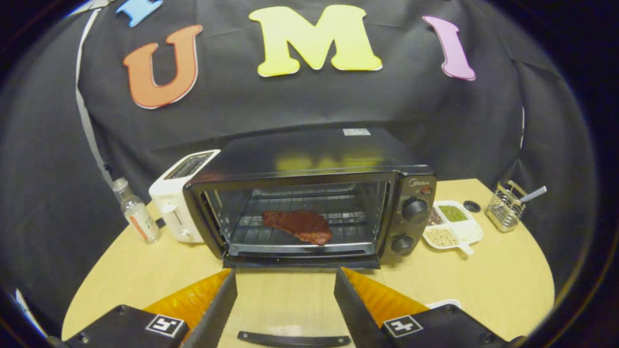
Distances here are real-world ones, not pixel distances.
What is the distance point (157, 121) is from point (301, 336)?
2.441ft

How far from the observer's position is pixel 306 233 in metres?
0.324

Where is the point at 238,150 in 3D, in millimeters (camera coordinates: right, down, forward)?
(-133, -54, 379)

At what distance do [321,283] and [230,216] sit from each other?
205 mm

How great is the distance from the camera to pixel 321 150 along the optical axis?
32.2 centimetres

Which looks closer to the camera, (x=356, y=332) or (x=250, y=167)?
(x=356, y=332)

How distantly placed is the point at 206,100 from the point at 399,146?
20.94 inches

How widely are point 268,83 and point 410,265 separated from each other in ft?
1.973

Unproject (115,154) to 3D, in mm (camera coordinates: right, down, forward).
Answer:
(-740, -114, 534)

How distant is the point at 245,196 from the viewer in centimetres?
42.3

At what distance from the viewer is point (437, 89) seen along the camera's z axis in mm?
525

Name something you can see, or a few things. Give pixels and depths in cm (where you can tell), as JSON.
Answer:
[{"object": "wire basket", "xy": [506, 205]}, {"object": "white slot toaster", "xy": [180, 205], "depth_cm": 33.2}, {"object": "black toaster oven", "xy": [315, 156], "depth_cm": 29.7}, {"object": "small black cap", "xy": [472, 206]}, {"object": "dark door handle", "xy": [293, 339], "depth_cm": 18.0}, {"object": "small clear bottle", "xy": [136, 213]}]

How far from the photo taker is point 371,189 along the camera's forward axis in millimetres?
333

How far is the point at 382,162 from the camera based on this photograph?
26.0 cm

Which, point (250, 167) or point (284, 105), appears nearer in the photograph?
point (250, 167)

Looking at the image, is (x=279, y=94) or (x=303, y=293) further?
(x=279, y=94)

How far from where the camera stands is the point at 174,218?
34.6cm

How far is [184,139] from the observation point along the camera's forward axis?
1.853 feet
